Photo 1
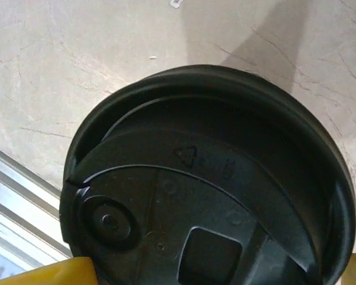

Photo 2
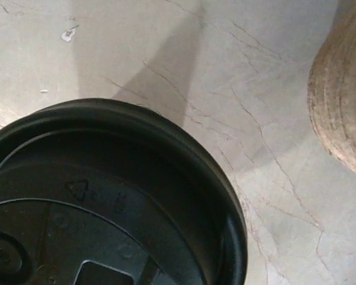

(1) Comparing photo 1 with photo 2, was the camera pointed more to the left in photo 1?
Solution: yes
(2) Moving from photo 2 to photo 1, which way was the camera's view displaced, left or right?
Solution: left
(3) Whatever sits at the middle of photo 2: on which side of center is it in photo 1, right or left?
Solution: right
